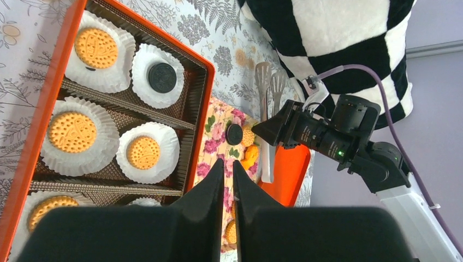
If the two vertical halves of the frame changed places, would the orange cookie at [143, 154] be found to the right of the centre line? yes
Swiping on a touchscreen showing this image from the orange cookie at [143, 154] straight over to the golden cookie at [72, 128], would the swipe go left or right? left
